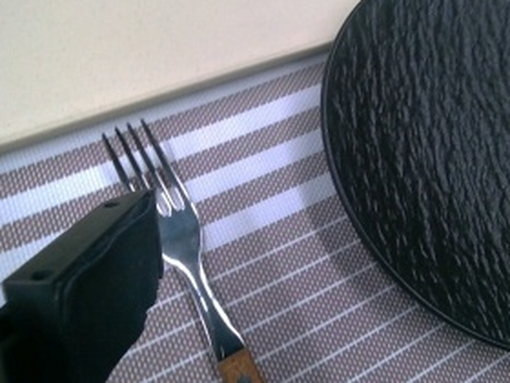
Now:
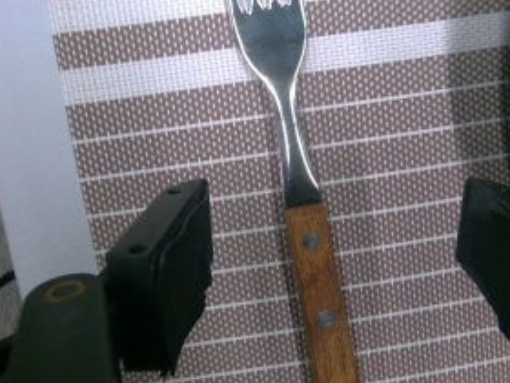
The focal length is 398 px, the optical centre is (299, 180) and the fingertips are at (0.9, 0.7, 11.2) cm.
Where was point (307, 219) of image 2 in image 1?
[236, 364]
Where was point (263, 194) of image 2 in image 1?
[197, 356]
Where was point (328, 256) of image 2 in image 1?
out of view
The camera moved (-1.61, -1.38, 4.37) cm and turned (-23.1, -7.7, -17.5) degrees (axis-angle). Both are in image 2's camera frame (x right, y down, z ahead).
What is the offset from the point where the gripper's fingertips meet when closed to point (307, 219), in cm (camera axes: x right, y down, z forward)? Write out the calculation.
Match in image 1: (236, 364)
Lens distortion: small
With the camera's turn undone = (236, 364) rotated by (23.1, 7.7, 17.5) degrees = (269, 176)
Parallax in y = 176 - 219 = -43 px
Pixels from centre = 176 - 180 = -4 px
Depth = (focal length * move down - pixels from centre * move ahead) / parallax = (398 * (-1.38) - (-4) * 4.37) / (-43) = (-549.24 - (-17.48)) / (-43) = -531.76 / (-43) = 12.4 cm
Right of the camera = (x - centre x) * depth / focal length = (307 - 299) * 12.4 / 398 = 0.2 cm
Down from the camera = (y - centre y) * depth / focal length = (219 - 180) * 12.4 / 398 = 1.2 cm
From the fingertips = (right, down, depth) - fingertips = (0.2, 1.2, 12.4) - (0.9, 0.7, 11.2) = (-0.7, 0.5, 1.2) cm
Between the fingers? maybe
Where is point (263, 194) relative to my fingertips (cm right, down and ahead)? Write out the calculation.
Match in image 1: (197, 356)
Lens distortion: small
With the camera's turn undone = (197, 356) rotated by (23.1, 7.7, 17.5) degrees = (238, 159)
Parallax in y = 159 - 194 = -35 px
Pixels from centre = 159 - 180 = -21 px
Depth = (focal length * move down - pixels from centre * move ahead) / parallax = (398 * (-1.38) - (-21) * 4.37) / (-35) = (-549.24 - (-91.77)) / (-35) = -457.47 / (-35) = 13.1 cm
Right of the camera = (x - centre x) * depth / focal length = (263 - 299) * 13.1 / 398 = -1.2 cm
Down from the camera = (y - centre y) * depth / focal length = (194 - 180) * 13.1 / 398 = 0.5 cm
From the fingertips = (right, down, depth) - fingertips = (-1.2, 0.5, 13.1) - (0.9, 0.7, 11.2) = (-2.1, -0.2, 1.9) cm
Between the fingers? no
